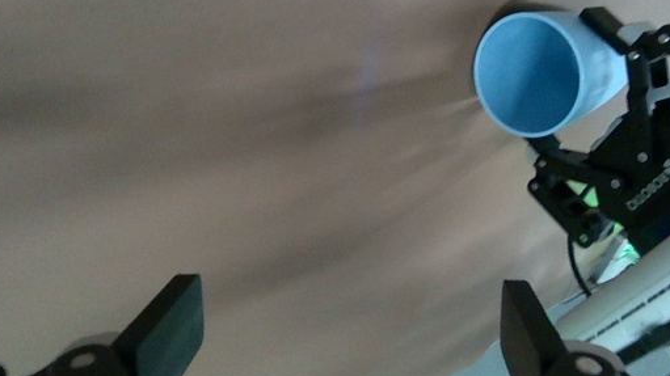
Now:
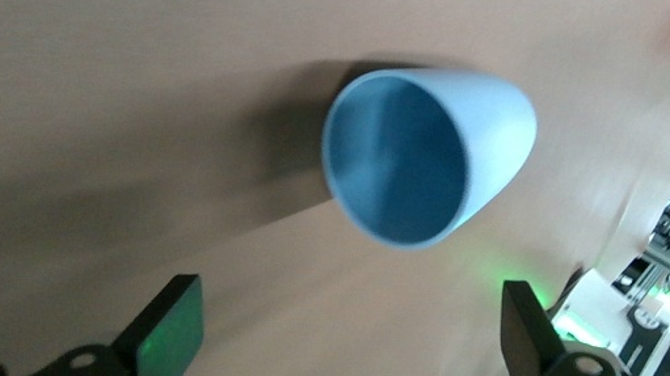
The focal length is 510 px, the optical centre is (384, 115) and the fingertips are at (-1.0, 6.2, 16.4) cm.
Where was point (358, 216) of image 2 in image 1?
[495, 113]
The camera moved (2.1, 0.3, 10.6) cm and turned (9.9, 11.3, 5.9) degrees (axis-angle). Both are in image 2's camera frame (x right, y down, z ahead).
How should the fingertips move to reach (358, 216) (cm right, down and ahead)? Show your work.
Same point in image 1: (495, 113)
Lens distortion: small
With the camera's turn undone = (495, 113) rotated by (-9.9, -11.3, -5.9) degrees = (397, 195)
Parallax in x = 397 − 358 = 39 px
Pixels from centre = 397 − 384 = 13 px
Depth = (focal length × move right − pixels from centre × move ahead) / parallax = (510 × 2.1 − 13 × 10.6) / 39 = (1071 − 137.8) / 39 = 933.2 / 39 = 23.9 cm
Right of the camera = (x − centre x) × depth / focal length = (358 − 384) × 23.9 / 510 = -1.2 cm
Down from the camera = (y − centre y) × depth / focal length = (216 − 115) × 23.9 / 510 = 4.7 cm
From the fingertips = (right, down, depth) − fingertips = (-1.2, 4.7, 23.9) − (-1.0, 6.2, 16.4) = (-0.2, -1.5, 7.5) cm
Between the fingers? no
